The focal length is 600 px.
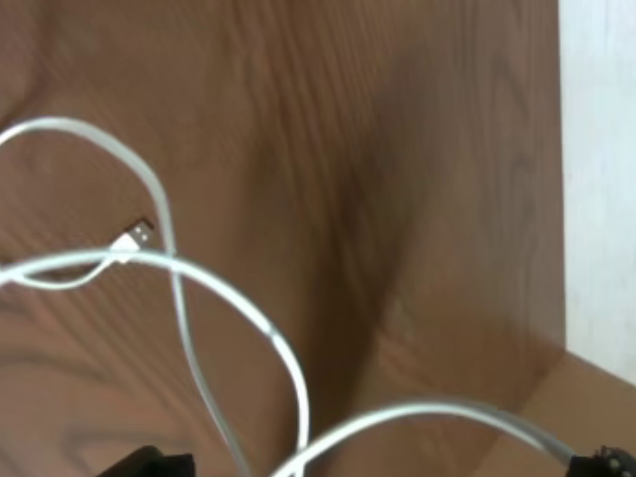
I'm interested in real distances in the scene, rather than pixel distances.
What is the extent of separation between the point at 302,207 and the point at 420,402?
0.368m

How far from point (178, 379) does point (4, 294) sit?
147mm

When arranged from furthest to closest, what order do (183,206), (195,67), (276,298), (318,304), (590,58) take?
(590,58), (318,304), (276,298), (183,206), (195,67)

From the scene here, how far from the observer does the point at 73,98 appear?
323 mm

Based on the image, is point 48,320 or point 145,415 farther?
point 145,415

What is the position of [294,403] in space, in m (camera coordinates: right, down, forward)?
(-0.020, 0.153, 0.555)

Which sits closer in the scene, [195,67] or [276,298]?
[195,67]

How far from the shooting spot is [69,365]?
382 mm

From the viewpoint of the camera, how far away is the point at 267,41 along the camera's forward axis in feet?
1.256

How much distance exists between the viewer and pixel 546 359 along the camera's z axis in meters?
1.001

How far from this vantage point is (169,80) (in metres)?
0.351

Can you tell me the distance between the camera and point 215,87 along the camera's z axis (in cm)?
37.3

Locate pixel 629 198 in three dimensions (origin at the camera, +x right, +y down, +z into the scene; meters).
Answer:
(0.377, -0.049, 0.694)

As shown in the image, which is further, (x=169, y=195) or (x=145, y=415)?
(x=145, y=415)

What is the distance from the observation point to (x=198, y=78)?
363 mm

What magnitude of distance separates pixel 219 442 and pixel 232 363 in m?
0.081

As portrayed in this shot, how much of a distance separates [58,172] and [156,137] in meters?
0.057

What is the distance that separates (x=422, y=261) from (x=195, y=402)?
10.38 inches

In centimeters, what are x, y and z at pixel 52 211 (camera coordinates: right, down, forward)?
(-14.0, -1.4, 33.8)

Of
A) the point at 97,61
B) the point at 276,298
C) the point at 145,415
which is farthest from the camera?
the point at 276,298

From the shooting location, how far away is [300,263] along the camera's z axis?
0.485m

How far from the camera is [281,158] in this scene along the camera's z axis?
1.405 ft

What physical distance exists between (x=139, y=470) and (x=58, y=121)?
271 mm
